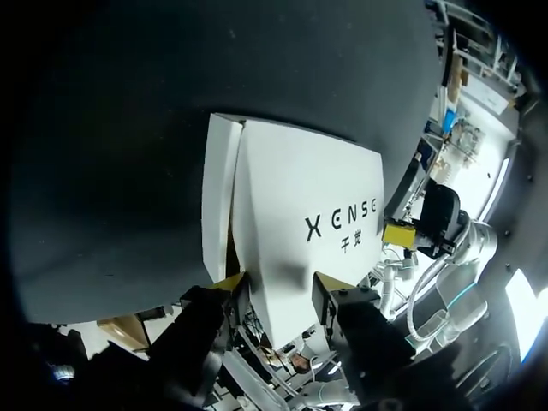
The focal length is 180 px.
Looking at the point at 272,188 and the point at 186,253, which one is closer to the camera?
the point at 272,188

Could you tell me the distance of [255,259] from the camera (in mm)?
100

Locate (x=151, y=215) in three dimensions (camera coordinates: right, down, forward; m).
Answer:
(-0.094, 0.003, 0.105)

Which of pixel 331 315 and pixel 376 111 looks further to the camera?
pixel 376 111

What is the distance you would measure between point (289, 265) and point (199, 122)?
0.106 m

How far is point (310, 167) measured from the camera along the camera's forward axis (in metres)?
0.114

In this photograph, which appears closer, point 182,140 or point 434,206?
point 182,140

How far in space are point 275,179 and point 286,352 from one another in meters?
1.715

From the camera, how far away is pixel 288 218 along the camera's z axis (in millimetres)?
106

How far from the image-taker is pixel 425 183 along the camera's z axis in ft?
9.763

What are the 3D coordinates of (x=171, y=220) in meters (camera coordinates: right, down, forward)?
(-0.084, 0.007, 0.120)

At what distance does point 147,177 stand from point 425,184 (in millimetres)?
4408

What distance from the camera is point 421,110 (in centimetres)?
34.5

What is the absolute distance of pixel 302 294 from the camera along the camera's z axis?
0.122 metres

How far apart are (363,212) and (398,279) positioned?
1400 mm

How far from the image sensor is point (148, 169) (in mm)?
87

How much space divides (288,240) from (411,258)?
149.6cm

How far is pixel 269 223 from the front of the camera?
0.323 ft

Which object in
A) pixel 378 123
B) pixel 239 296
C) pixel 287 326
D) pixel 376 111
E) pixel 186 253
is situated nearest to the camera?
pixel 239 296

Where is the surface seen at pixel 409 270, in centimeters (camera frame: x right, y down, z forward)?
(100.0, 45.9, 110.2)

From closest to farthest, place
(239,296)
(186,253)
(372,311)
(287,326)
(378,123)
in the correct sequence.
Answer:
1. (372,311)
2. (239,296)
3. (287,326)
4. (186,253)
5. (378,123)

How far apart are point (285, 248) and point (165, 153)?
0.313 ft

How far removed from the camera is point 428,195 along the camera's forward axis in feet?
0.742
